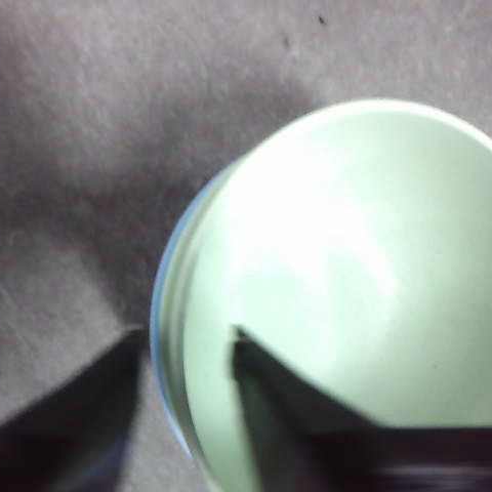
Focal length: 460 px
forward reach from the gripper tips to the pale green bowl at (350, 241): 0.072 m
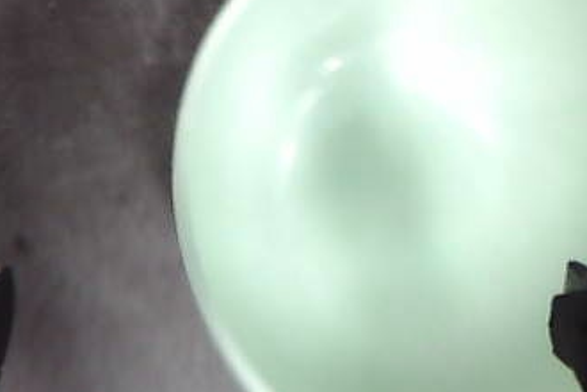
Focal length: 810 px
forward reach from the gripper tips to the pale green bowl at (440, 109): 0.111 m
